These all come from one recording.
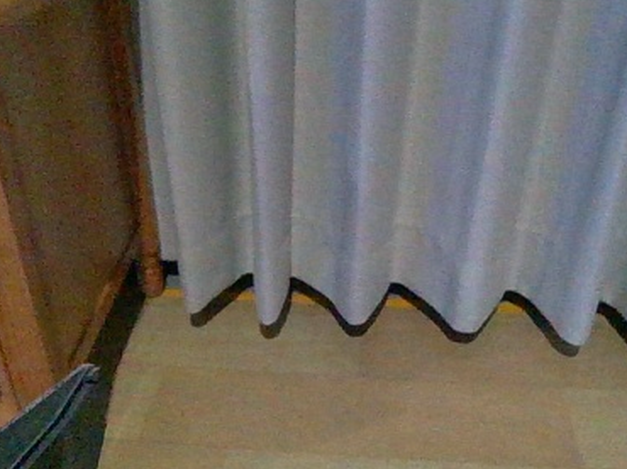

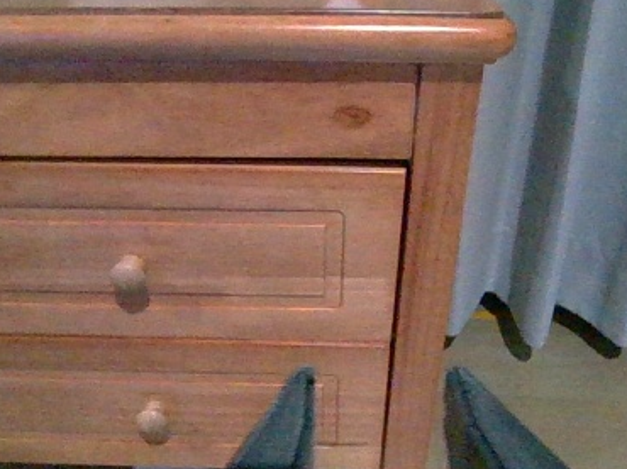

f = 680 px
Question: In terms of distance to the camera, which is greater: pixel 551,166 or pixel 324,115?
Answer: Probably pixel 551,166.

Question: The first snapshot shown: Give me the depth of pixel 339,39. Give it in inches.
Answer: 30.6 inches from the camera.

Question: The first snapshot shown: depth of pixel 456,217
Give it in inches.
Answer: Its depth is about 33.9 inches.

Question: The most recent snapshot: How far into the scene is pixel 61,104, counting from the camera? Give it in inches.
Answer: I'd estimate 16.8 inches.

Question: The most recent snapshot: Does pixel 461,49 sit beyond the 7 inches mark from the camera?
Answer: yes

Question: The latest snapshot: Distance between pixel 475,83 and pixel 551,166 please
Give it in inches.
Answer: Somewhere around 15.7 inches.

